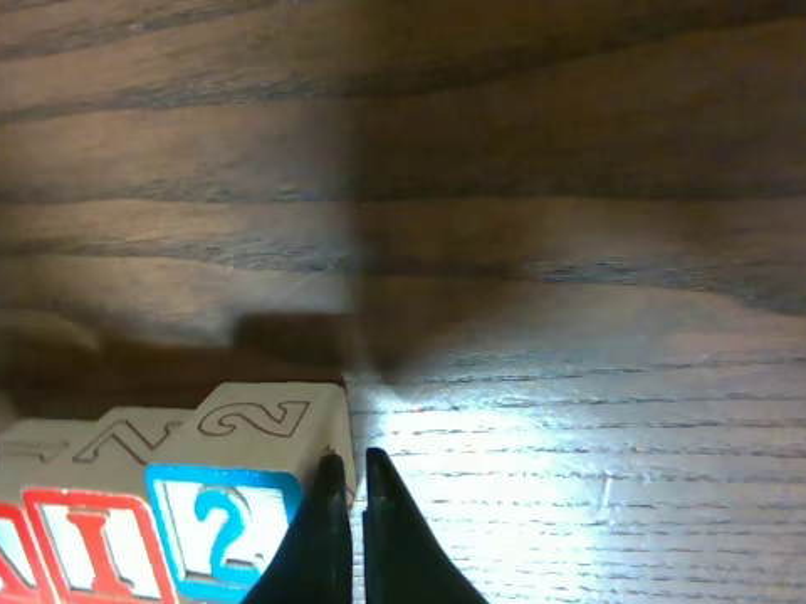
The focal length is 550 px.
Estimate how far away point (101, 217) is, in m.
0.114
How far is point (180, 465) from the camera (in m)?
0.093
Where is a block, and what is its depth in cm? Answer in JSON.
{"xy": [230, 470], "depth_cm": 9.0}
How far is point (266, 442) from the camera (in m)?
0.096
